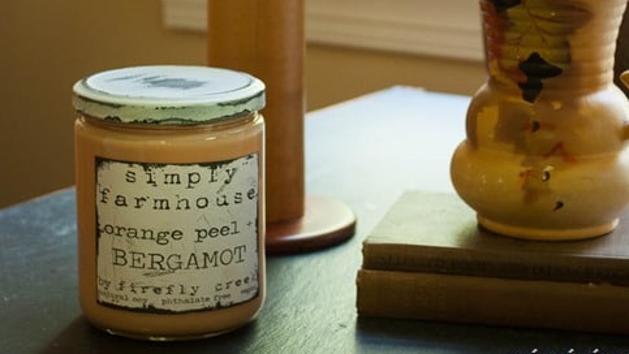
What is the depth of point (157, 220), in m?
0.553
